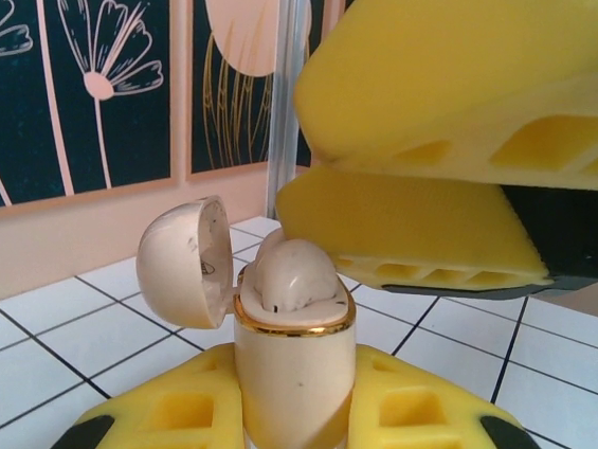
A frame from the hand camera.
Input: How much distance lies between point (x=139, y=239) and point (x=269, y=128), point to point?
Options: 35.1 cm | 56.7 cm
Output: 35.1 cm
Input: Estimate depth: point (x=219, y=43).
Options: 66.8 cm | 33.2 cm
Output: 66.8 cm
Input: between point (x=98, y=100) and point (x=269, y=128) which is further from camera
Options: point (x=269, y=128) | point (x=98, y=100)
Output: point (x=269, y=128)
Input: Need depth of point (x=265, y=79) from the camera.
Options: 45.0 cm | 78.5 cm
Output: 78.5 cm
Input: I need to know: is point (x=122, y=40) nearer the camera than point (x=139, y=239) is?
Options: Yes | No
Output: Yes
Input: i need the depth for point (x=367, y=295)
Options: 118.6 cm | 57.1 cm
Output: 57.1 cm
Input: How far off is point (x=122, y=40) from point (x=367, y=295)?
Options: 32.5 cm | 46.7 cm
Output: 46.7 cm
